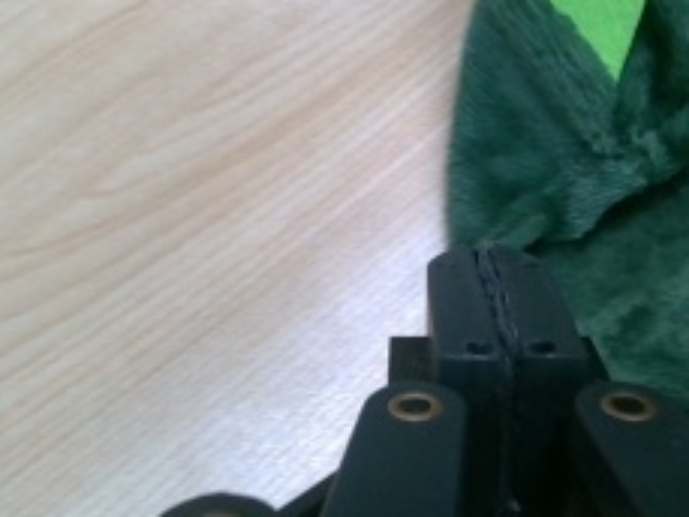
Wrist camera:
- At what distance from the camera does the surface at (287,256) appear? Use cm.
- I'd estimate 15.9 cm.
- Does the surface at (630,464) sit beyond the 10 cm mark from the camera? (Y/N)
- N
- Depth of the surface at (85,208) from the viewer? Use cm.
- Approximately 16.7 cm.
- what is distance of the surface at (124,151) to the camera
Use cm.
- Close to 17.2 cm.
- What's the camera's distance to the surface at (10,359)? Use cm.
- Roughly 15.5 cm from the viewpoint.
